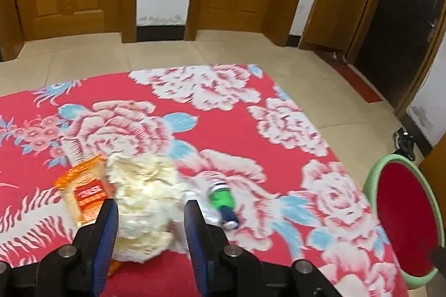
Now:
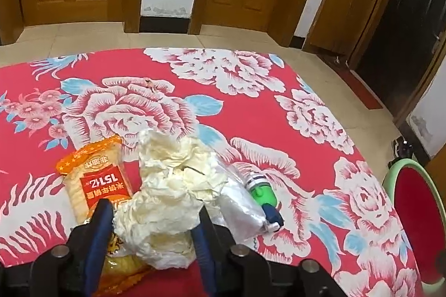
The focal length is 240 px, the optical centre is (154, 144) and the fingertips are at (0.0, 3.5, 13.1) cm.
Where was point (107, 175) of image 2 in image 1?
[93, 186]
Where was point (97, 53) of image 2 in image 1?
[89, 79]
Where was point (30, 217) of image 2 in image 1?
[38, 221]
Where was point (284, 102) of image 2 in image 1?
[256, 112]
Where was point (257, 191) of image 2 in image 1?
[215, 196]
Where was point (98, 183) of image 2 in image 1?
[87, 193]
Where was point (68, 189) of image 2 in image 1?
[65, 199]
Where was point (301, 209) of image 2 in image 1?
[264, 209]
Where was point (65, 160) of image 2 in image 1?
[61, 178]
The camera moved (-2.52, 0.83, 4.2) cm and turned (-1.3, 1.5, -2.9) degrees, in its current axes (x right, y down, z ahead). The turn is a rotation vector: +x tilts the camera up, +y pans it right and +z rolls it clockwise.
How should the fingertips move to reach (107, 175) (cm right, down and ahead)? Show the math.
Same point in image 1: (93, 186)
Lens distortion: too large to triangulate
Depth by eye ~ 14.6 cm
Right of the camera = (x - centre x) * depth / focal length = (107 - 154) * 14.6 / 240 = -2.9 cm
Down from the camera = (y - centre y) * depth / focal length = (175 - 144) * 14.6 / 240 = 1.9 cm
From the fingertips = (right, down, depth) - fingertips = (-2.9, 1.9, 14.6) - (0.0, 3.5, 13.1) = (-2.9, -1.6, 1.5) cm
Is that point where the fingertips would close? no
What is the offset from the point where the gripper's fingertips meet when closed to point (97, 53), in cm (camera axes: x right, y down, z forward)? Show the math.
Same point in image 1: (89, 79)
Lens distortion: too large to triangulate
Depth by eye ~ 27.4 cm
Right of the camera ~ -6.9 cm
Down from the camera ~ -11.3 cm
From the fingertips = (right, down, depth) - fingertips = (-6.9, -11.3, 27.4) - (0.0, 3.5, 13.1) = (-6.9, -14.8, 14.3) cm
Is that point where the fingertips would close? no
